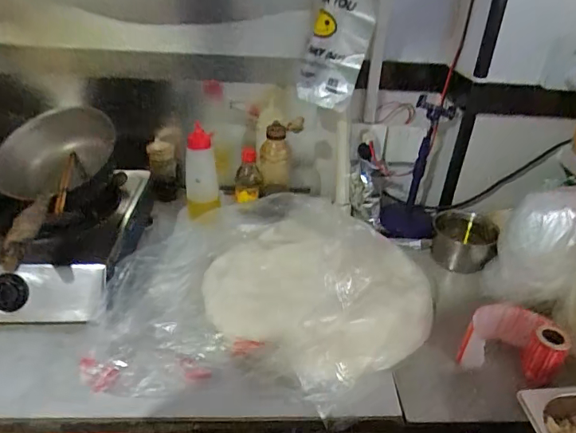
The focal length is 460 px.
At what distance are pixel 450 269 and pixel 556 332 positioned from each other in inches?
10.80

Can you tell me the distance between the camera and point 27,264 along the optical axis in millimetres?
716

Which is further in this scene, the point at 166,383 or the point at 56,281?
the point at 56,281

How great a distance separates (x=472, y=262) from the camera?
2.989 feet

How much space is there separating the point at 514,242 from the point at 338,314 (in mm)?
343

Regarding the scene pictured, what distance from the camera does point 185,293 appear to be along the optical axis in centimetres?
80.2

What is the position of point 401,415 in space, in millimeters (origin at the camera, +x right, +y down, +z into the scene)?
(162, 283, 639)

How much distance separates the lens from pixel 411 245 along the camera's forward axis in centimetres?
98.1

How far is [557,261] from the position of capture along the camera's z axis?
2.417 feet

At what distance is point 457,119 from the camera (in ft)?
3.089

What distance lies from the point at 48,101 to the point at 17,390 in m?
0.653

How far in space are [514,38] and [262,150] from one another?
0.547 meters

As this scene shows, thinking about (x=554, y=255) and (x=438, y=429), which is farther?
(x=554, y=255)

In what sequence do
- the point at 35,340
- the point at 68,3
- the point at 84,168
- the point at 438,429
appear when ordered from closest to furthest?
1. the point at 438,429
2. the point at 35,340
3. the point at 84,168
4. the point at 68,3

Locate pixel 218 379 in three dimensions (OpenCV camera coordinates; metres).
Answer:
(-0.095, 0.225, 0.630)

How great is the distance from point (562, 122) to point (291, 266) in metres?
0.633

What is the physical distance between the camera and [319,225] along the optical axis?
0.916 meters

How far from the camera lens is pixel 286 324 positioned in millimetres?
702

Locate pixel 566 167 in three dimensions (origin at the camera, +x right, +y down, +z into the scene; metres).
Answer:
(0.593, -0.104, 0.959)

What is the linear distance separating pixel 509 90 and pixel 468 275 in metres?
0.375

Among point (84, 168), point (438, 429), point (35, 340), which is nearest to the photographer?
point (438, 429)

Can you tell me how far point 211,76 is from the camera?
3.362 ft

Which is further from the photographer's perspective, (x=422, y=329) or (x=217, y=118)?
(x=217, y=118)
